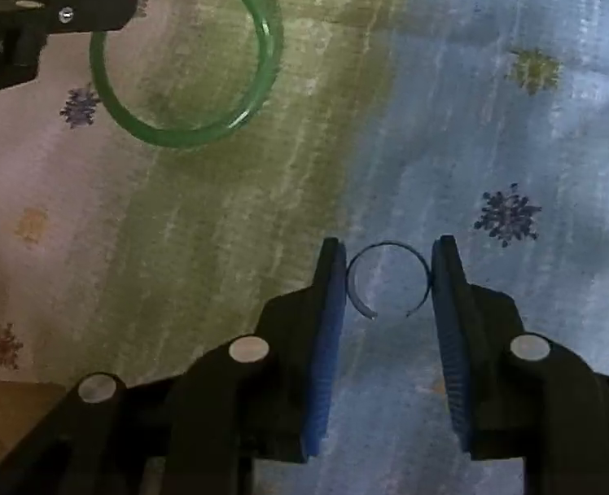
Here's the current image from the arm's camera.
Input: Between the point at <330, 6> and the point at <479, 327>, what's the distance? Give it in centimeters.
Output: 16.0
Input: Tell me the distance between the point at <352, 249> and the point at <200, 403>. Give it in centimeters.
Output: 10.9
Input: Now find how far the point at <334, 182> is from the point at <305, 291>. Give it in centimeters.
Output: 8.3
Input: Depth check: which is nearer the camera, the point at <479, 327> or the point at <532, 201>?
Output: point at <479, 327>
Input: Which lies at the greater depth: the point at <334, 182> or the point at <200, 403>?
Output: point at <334, 182>
Input: Work out how far the point at <330, 6> is from the camera's viewpoint. Give it in centimeters.
Output: 19.4
Input: What's the z-distance of the point at <305, 291> from the camera? Give it in centimeters.
Output: 10.7
